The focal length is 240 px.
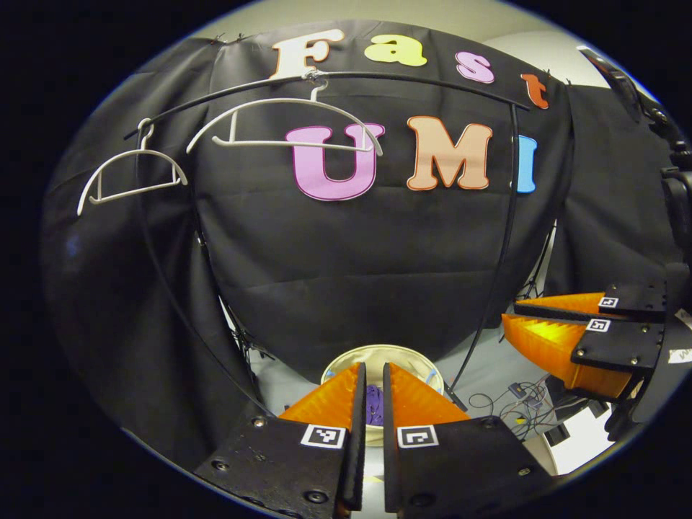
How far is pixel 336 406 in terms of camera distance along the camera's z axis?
0.291ft

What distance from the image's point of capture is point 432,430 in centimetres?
5.7

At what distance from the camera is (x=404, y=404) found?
8.9 centimetres

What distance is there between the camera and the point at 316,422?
0.241 ft

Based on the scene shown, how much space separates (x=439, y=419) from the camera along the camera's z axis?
0.233 ft

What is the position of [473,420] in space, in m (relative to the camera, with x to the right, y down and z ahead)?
(0.046, 0.071, 0.057)

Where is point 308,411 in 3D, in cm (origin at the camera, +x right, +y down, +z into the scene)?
(-2.0, 7.7, 8.3)

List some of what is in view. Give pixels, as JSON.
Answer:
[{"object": "laundry hamper", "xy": [414, 356]}, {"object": "rail", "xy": [411, 78]}]

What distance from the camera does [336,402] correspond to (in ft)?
0.303

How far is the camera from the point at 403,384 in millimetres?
114

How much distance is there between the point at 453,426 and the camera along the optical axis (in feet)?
0.187
